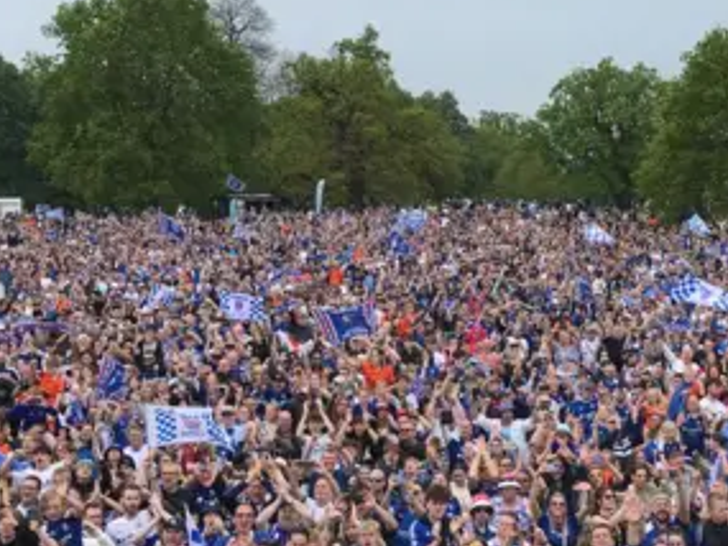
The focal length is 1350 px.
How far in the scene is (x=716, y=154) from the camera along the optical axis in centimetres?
5433

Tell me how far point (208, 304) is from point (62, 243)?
1471 centimetres

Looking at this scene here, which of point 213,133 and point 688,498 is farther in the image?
point 213,133

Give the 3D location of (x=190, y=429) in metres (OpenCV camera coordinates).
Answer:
(-1.67, 1.53, 13.35)

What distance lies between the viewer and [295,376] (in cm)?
1825

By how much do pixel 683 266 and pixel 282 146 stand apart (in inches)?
1867

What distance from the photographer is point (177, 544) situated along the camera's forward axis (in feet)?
31.2

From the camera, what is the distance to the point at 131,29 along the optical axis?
2866 inches

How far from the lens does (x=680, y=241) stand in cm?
4096

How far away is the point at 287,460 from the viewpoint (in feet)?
44.9

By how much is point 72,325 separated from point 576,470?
1372 cm

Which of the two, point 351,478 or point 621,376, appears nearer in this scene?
point 351,478

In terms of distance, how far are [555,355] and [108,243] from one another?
947 inches

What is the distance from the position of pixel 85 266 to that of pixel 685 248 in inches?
658

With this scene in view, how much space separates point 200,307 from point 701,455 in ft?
49.8

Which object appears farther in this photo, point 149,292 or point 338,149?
point 338,149

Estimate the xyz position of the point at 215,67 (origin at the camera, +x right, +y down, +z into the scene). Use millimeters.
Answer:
(-7798, -10954, 74552)

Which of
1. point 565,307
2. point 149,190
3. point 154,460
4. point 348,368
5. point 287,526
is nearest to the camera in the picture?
point 287,526

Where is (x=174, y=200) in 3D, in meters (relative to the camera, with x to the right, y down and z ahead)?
(-9.63, -3.70, 71.73)

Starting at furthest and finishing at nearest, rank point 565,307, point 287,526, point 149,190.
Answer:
point 149,190, point 565,307, point 287,526

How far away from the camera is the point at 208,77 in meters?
74.4

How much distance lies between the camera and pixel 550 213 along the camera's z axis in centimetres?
5408

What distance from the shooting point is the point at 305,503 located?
11.3 metres
